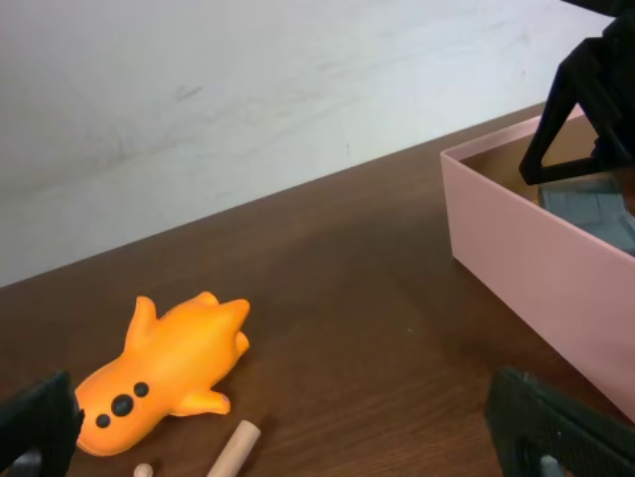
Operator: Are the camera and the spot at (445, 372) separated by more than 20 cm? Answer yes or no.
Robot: yes
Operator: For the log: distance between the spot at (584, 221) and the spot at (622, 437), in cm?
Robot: About 26.1 cm, straight-line.
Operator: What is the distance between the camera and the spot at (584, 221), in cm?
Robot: About 29.0 cm from the camera.
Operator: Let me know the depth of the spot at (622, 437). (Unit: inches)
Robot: Maybe 2.6 in.
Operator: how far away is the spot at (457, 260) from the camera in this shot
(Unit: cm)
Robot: About 39.5 cm from the camera.
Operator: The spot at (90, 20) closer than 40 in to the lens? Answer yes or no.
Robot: yes
